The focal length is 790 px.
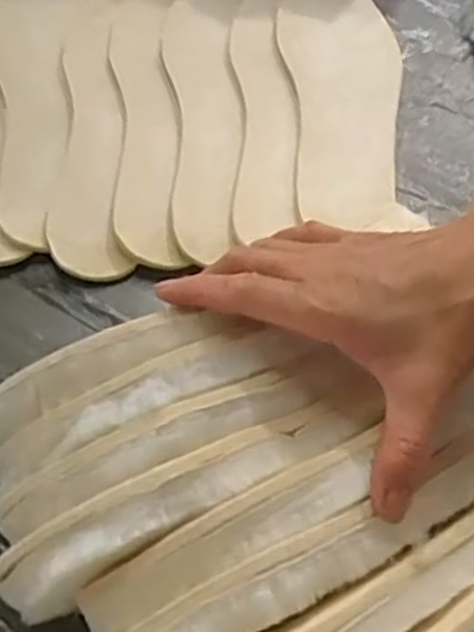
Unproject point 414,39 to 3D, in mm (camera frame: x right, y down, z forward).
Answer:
(133, -207, 568)

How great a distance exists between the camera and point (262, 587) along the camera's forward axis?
0.310 meters

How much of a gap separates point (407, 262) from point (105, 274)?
20.5cm

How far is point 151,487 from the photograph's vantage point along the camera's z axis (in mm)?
329

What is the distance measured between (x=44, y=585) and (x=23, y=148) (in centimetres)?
28.9

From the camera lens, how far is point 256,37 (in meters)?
0.558

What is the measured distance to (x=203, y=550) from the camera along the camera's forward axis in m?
0.324

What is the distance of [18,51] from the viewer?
0.529 meters

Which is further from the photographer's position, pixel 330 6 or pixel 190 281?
pixel 330 6

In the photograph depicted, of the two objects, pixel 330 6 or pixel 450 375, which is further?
pixel 330 6

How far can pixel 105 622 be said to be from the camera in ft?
1.109

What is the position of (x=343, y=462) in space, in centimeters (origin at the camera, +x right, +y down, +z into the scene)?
(4.4, 5.9, 33.4)

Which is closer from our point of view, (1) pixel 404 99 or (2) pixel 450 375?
(2) pixel 450 375

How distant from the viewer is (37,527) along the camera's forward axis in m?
0.338

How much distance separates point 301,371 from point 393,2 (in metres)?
0.362

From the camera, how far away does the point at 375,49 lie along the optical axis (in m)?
0.561

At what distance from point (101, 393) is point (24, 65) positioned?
0.940 ft

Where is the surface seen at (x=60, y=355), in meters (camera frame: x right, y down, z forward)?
(-0.079, 0.017, 0.360)

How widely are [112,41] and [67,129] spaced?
0.080m

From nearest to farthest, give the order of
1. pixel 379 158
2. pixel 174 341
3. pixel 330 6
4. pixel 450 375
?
pixel 450 375
pixel 174 341
pixel 379 158
pixel 330 6

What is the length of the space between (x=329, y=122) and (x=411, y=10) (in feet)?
0.454

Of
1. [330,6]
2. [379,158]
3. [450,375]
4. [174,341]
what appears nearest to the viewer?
[450,375]

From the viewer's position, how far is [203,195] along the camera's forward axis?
498 millimetres
